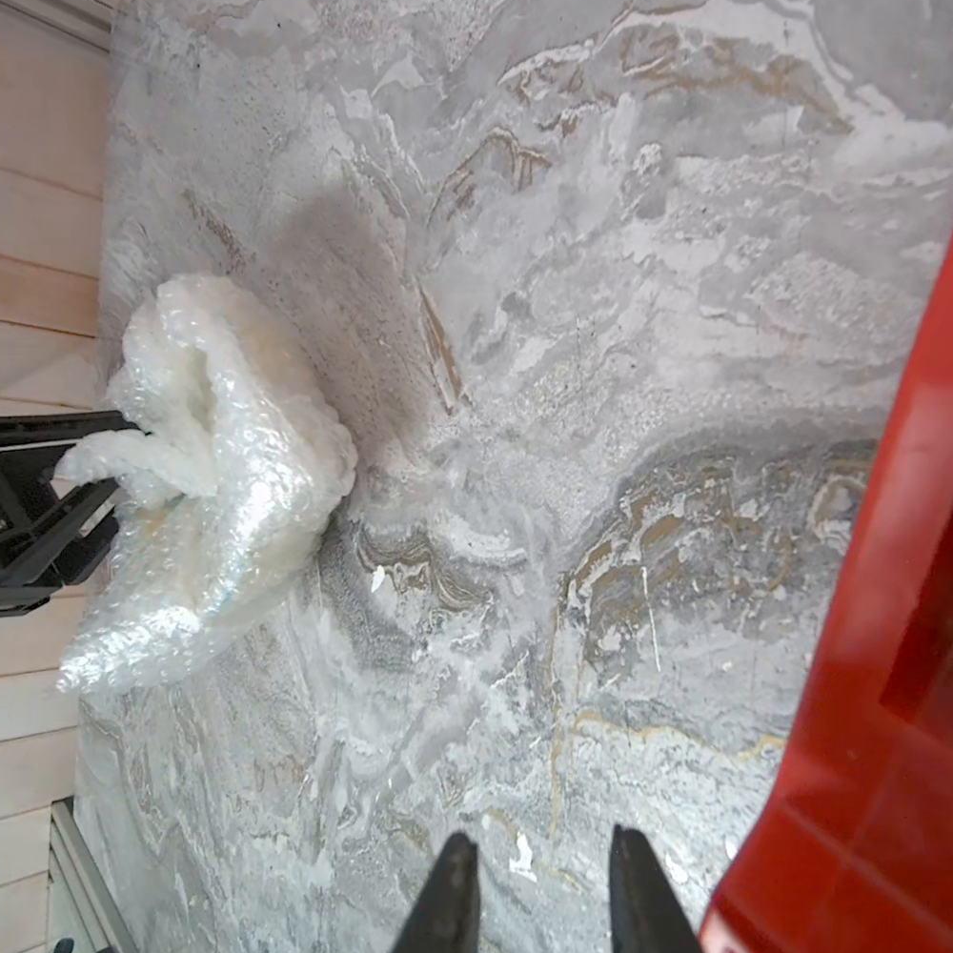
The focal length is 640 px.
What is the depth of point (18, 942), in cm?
66.7
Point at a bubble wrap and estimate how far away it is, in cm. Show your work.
Position in the image: (240, 457)
Endpoints: (99, 691), (279, 323)
Span in the image = √((279 − 99)² + (691 − 323)²) = 410 px
Actual span ≈ 17.0 cm
Depth = focal length × actual span / span in the image = 640 × 17.0 / 410 = 26.5 cm
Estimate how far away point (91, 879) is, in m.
0.573
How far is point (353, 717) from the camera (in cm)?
29.0
